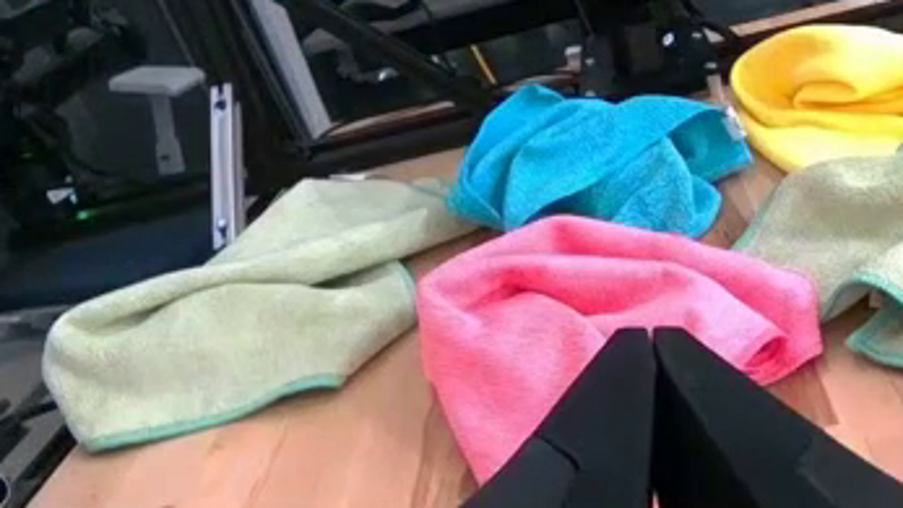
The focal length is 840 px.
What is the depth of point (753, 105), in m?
0.590
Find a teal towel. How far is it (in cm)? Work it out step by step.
Location: (623, 162)
Opposite edges: (468, 157), (746, 165)
Size in the image = √((746 − 468)² + (165 − 157)²) = 278 px
Physical size ≈ 18.8 cm
Distance = focal length × physical size / size in the image = 840 × 18.8 / 278 = 56.8 cm
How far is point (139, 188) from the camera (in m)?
0.828
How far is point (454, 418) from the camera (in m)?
0.376
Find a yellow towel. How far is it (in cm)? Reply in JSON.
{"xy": [841, 89], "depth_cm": 56.3}
